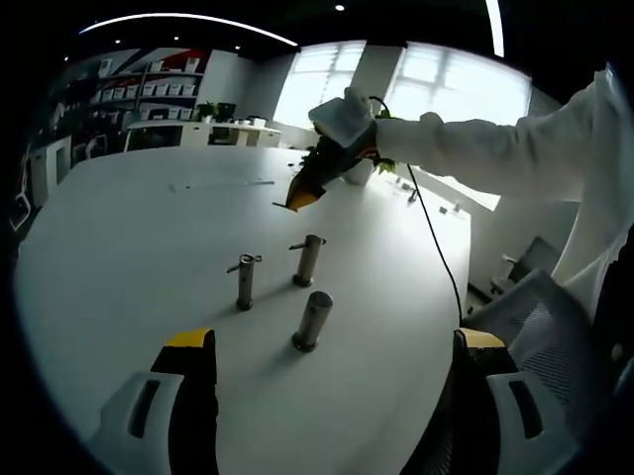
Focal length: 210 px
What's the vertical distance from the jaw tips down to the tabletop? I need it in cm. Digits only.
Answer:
8
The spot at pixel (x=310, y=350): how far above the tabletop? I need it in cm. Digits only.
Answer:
0
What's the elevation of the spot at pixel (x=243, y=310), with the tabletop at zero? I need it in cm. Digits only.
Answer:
0
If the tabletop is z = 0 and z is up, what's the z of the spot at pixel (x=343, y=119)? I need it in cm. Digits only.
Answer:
20
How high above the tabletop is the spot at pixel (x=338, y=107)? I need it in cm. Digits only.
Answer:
21
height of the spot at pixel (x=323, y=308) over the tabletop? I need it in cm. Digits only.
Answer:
6
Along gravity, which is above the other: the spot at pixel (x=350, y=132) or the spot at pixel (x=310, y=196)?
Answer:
spot at pixel (x=350, y=132)
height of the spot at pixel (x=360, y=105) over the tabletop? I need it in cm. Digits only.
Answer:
22
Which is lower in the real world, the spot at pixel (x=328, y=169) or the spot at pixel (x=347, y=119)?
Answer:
spot at pixel (x=328, y=169)
